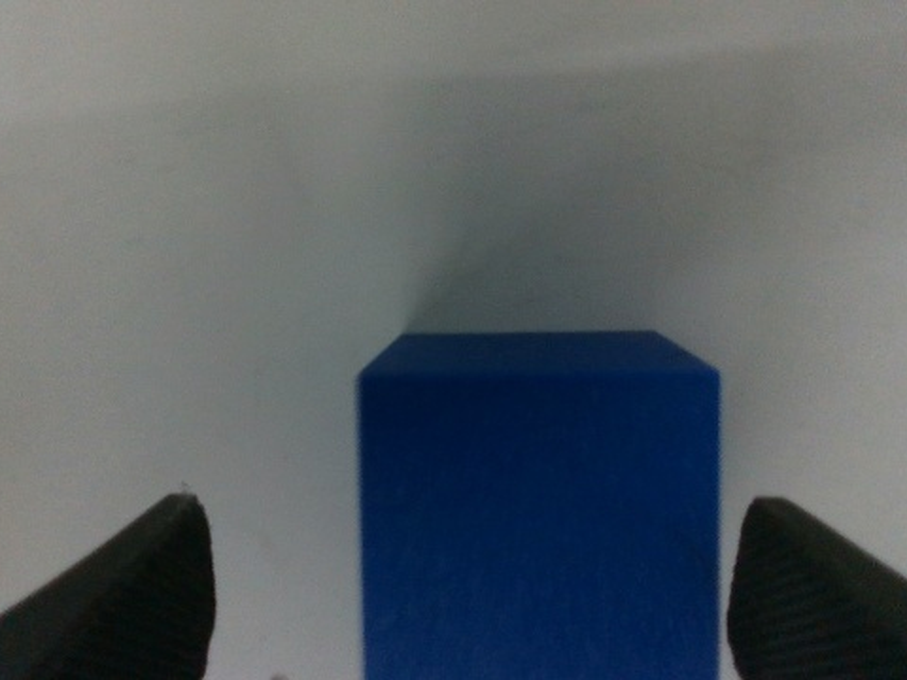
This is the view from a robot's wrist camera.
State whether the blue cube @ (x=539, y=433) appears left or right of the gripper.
right

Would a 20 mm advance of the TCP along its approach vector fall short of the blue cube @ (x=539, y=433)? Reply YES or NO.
NO

